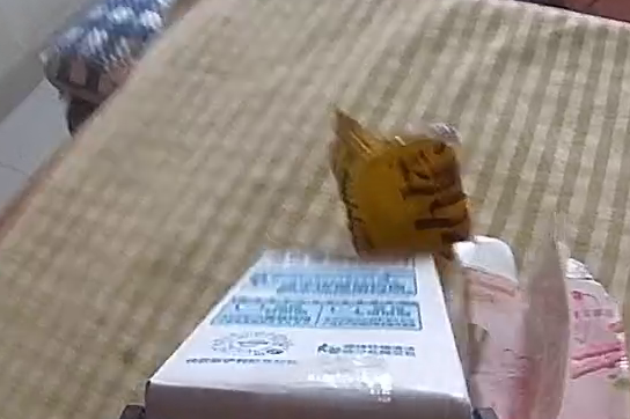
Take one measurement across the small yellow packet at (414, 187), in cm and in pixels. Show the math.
Actual size ≈ 4.0 cm
Endpoints: (336, 183), (465, 191)
Size in the image = √((465 - 336)² + (191 - 183)²) = 129 px
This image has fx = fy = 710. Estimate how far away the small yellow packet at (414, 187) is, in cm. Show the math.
Distance from the camera = focal length × actual size / size in the image = 710 × 4.0 / 129 = 22.0 cm
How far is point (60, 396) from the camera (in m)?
0.236
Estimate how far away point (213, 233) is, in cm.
26.8
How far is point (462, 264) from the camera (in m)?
0.207
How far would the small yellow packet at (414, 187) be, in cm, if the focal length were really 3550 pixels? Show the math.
Distance from the camera = focal length × actual size / size in the image = 3550 × 4.0 / 129 = 110.1 cm
